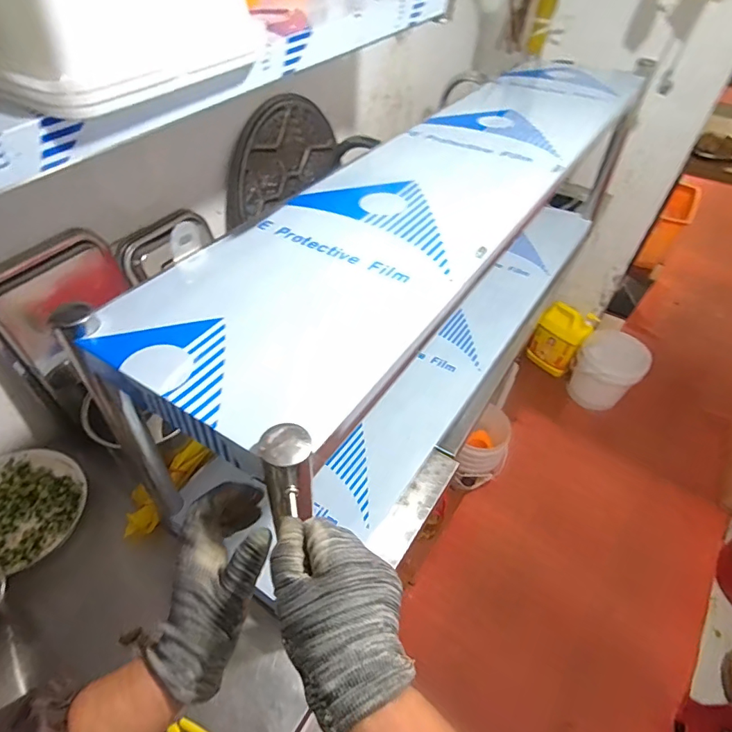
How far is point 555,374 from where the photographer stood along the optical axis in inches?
84.84

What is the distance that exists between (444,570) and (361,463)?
0.92 m

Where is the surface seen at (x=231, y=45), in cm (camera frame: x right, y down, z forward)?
(-13.2, -31.0, 46.2)

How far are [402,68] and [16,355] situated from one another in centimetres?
121.0

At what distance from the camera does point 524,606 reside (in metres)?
1.42

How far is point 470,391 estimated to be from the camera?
2.872 ft

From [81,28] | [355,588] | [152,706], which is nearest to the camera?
[355,588]

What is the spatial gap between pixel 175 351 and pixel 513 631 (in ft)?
4.40

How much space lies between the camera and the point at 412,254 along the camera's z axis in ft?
1.82

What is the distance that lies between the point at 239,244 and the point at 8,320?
1.262 feet

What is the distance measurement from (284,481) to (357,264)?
0.925ft

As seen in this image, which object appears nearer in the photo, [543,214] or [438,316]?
[438,316]

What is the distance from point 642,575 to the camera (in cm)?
152.8

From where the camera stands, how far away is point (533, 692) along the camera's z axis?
47.80 inches

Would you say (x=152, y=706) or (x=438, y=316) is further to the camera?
(x=438, y=316)

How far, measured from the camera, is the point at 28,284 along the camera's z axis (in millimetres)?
649

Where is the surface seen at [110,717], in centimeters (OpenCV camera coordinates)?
(-17.8, 24.6, 30.2)

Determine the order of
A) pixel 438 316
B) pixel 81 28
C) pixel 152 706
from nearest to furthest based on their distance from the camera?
pixel 152 706
pixel 81 28
pixel 438 316

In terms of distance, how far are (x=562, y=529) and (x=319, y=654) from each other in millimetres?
1656

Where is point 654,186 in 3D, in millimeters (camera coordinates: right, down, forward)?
(1004, -620, 1733)

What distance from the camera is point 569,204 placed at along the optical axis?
1.61m

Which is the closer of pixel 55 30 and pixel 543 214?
pixel 55 30

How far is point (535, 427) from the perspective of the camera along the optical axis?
188.0cm
